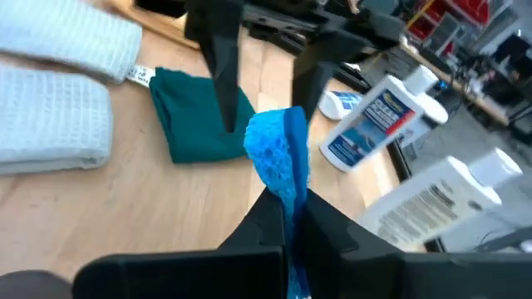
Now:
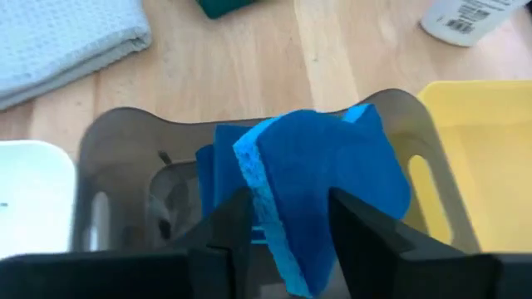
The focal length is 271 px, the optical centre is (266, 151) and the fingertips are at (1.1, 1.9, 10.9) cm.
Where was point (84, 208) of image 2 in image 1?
out of view
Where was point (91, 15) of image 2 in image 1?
[56, 124]
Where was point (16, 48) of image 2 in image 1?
out of view
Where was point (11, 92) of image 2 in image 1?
out of view
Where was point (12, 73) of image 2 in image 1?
out of view
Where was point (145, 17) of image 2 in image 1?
[110, 143]
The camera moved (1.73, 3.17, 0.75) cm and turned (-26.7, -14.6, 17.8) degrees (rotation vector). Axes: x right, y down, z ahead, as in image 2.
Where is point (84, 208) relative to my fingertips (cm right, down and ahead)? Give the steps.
In image 1: out of view, so can't triangulate
Depth ≈ 12.5 cm
Right of the camera = (x - centre x) · depth / focal length = (84 - 266) · 12.5 / 271 = -8.4 cm
Down from the camera = (y - centre y) · depth / focal length = (208 - 151) · 12.5 / 271 = 2.6 cm
Offset = (right, down, depth) - fingertips = (-8.4, 2.6, 12.5) - (1.1, 1.9, 10.9) = (-9.5, 0.7, 1.6) cm
Between the fingers? no
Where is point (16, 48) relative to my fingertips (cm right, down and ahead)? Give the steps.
In image 1: out of view, so can't triangulate
Depth ≈ 21.1 cm
Right of the camera ≈ -19.8 cm
Down from the camera ≈ -8.2 cm
Offset = (right, down, depth) - fingertips = (-19.8, -8.2, 21.1) - (1.1, 1.9, 10.9) = (-20.9, -10.1, 10.2) cm
Between the fingers? no
